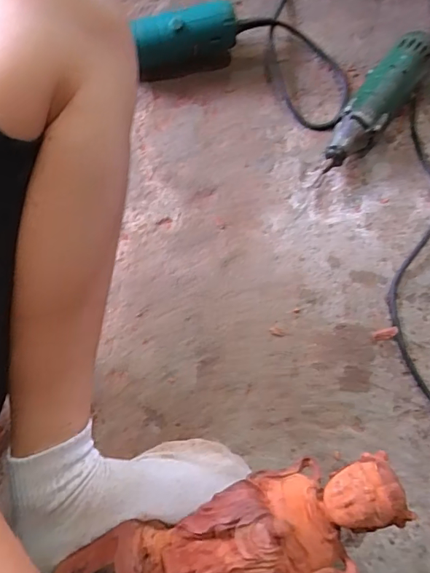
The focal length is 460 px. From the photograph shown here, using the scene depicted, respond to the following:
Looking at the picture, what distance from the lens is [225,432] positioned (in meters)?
0.46

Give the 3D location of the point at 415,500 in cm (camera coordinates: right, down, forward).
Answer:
(18.6, 20.0, 43.1)

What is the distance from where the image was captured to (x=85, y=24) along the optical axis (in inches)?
11.27

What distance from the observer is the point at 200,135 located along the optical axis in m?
0.56

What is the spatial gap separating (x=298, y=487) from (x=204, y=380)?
165 millimetres

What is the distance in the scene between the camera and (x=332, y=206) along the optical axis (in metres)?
0.54

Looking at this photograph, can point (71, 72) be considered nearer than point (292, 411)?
Yes

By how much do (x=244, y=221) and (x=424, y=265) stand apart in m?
0.20

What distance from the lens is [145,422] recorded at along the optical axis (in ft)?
1.50

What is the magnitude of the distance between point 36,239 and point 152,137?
0.30 meters

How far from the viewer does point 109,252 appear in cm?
33.3

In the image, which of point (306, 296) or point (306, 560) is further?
point (306, 296)

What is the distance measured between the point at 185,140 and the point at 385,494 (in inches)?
16.83

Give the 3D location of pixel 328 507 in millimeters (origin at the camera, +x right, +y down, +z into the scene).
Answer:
(76, 148, 309)

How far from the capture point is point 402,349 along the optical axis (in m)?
0.48

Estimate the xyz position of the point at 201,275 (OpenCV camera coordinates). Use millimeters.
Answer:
(-15, -12, 505)

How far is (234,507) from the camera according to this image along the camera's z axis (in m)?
0.32

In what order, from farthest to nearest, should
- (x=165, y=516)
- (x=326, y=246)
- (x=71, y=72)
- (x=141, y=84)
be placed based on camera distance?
(x=141, y=84) > (x=326, y=246) > (x=165, y=516) > (x=71, y=72)

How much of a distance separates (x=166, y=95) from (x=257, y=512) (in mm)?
483

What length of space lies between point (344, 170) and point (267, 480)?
1.199ft

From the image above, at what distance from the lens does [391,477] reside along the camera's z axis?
1.010 ft

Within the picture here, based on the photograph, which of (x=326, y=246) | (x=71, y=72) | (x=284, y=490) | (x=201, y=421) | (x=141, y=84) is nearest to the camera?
(x=71, y=72)

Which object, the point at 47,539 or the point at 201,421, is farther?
the point at 201,421
